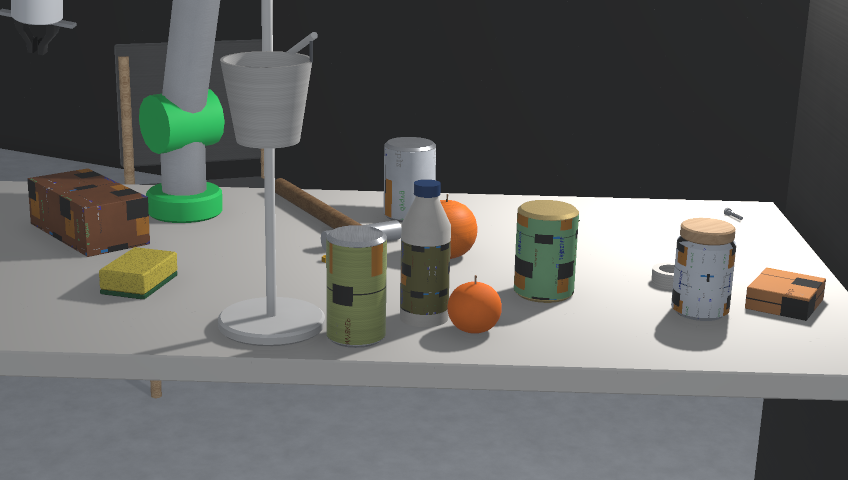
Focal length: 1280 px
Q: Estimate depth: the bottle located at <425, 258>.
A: approx. 144 centimeters
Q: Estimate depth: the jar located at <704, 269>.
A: approx. 148 centimeters
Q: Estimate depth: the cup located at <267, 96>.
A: approx. 123 centimeters
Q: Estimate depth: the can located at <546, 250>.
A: approx. 152 centimeters
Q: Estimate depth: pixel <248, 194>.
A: approx. 196 centimeters
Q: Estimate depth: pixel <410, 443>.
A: approx. 311 centimeters
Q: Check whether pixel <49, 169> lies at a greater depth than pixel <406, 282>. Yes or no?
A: yes
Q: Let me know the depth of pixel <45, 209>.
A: approx. 174 centimeters
